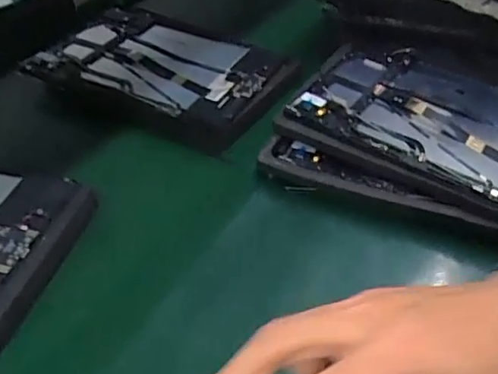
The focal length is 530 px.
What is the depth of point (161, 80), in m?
0.558
